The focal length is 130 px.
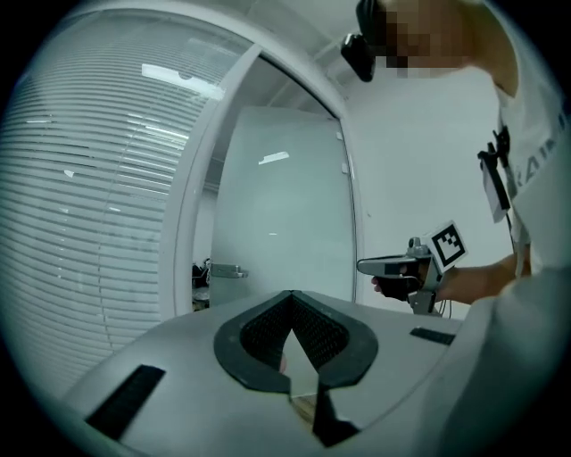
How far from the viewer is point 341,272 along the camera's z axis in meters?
0.735

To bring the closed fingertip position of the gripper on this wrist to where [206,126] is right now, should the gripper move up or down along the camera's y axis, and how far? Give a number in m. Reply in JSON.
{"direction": "up", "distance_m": 0.328}

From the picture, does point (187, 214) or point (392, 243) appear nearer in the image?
point (187, 214)

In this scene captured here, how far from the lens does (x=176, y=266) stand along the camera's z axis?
231mm

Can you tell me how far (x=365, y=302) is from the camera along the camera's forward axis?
89.2 cm

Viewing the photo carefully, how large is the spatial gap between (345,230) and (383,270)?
2.128 feet

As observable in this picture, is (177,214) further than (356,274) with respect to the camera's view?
No

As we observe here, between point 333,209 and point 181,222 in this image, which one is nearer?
point 181,222

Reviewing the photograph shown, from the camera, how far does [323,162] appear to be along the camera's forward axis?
0.730 m

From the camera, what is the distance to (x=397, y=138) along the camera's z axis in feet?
2.758

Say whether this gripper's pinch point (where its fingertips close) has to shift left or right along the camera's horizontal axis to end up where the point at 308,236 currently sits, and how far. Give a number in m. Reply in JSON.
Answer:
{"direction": "right", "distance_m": 0.085}

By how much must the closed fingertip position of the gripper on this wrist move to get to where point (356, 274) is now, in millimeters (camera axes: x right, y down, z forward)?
(473, 276, 736)

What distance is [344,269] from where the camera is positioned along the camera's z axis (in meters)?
0.767

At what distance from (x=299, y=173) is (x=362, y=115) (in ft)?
4.294

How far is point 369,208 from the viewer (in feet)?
3.234

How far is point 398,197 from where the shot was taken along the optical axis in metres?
0.840

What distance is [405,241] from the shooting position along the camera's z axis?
77.4cm

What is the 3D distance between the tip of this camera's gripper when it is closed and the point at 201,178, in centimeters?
31.9

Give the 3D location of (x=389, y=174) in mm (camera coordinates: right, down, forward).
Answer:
(830, -427, 898)

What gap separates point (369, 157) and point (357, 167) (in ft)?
0.626

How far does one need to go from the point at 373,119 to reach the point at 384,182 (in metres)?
0.735

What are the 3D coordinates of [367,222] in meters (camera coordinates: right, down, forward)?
(0.631, -0.034, 0.970)

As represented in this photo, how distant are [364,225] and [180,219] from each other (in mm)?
1063

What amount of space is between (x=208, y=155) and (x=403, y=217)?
1.172 metres

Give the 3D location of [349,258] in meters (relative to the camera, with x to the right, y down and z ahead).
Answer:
(0.403, 0.203, 0.814)
